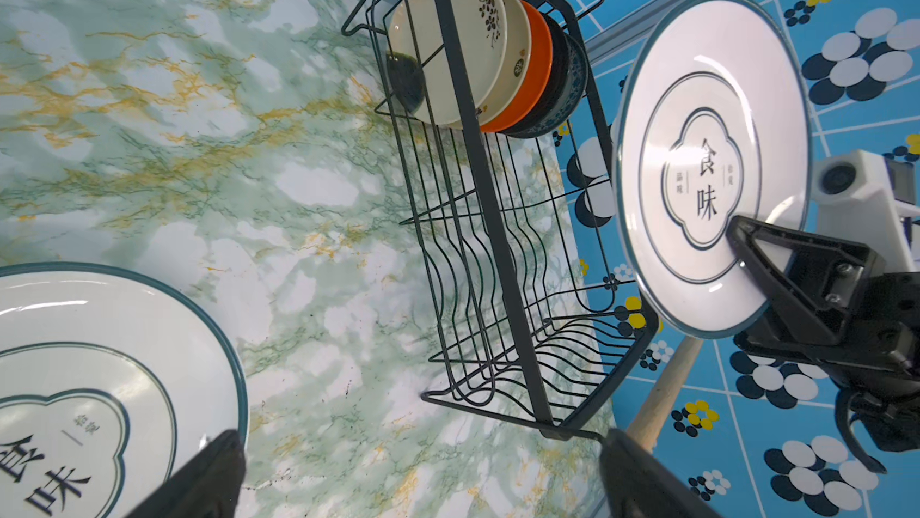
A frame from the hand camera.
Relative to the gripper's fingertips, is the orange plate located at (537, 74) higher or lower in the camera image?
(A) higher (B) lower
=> A
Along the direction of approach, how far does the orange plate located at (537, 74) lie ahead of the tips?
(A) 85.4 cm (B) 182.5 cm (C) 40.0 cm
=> C
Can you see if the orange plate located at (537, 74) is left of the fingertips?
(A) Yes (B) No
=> B
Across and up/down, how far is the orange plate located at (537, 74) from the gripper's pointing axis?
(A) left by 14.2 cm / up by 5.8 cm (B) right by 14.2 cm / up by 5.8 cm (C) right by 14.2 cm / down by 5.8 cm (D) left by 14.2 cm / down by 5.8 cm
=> B
